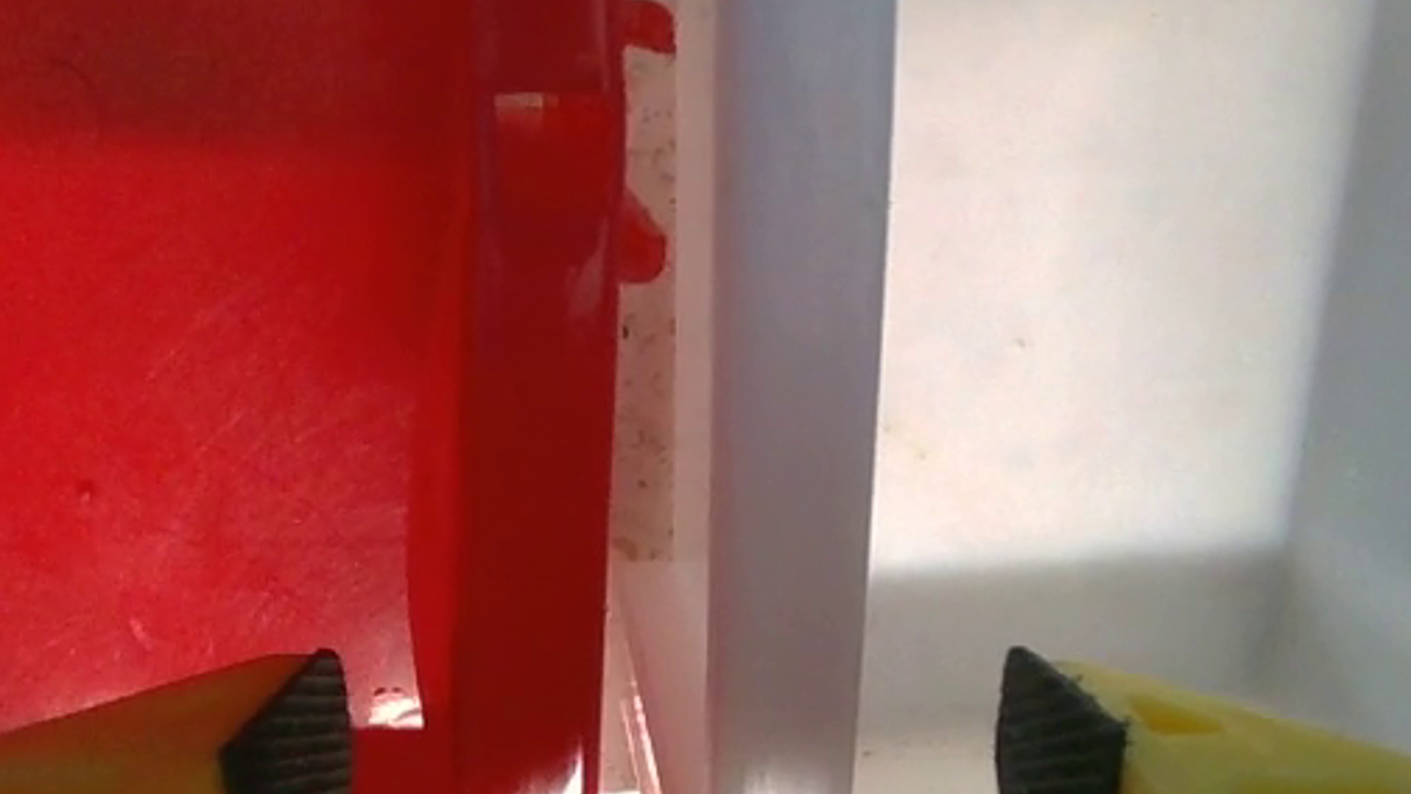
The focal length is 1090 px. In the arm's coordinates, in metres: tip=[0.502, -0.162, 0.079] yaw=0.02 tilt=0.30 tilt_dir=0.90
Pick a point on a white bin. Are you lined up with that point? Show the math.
White bin: pixel (1197, 1)
Where the gripper would land: (674, 714)
Offset right in the image ~ 0.084 m
Offset up in the image ~ 0.061 m
Image right, in the arm's axes = (cos(yaw), sin(yaw)) = (cos(0.02), sin(0.02)) = (1.000, 0.020)
Image up, in the arm's axes = (-sin(yaw), cos(yaw)) = (-0.020, 1.000)
Move = offset right * image right + offset up * image up = 0.084 * (1.000, 0.020) + 0.061 * (-0.020, 1.000) = (0.083, 0.063) m
Goal = tip + move = (0.502, -0.162) + (0.083, 0.063) = (0.585, -0.099) m
Length of the move = sqrt(0.083**2 + 0.063**2) = 0.104 m
Lined up (within 0.02 m)? 0.104 >= 0.02, so no
